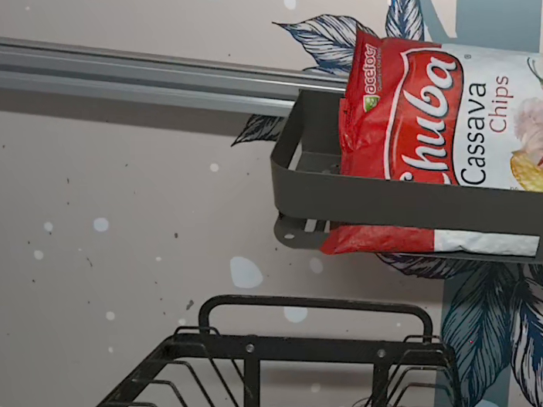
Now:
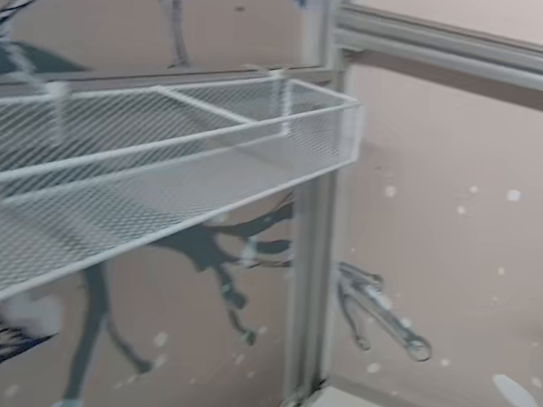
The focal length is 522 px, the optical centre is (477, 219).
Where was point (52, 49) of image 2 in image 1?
out of view
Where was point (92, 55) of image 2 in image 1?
out of view
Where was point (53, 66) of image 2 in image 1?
out of view
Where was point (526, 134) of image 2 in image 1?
[97, 151]
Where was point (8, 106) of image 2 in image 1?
out of view
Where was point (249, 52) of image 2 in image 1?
out of view
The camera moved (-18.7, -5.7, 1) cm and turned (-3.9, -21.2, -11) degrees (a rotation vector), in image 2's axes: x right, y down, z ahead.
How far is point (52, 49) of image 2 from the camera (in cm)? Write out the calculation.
In image 1: out of view, so can't triangulate
Estimated depth ≈ 31.7 cm
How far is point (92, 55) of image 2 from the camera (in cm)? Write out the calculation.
In image 1: out of view, so can't triangulate
Estimated depth ≈ 34.1 cm
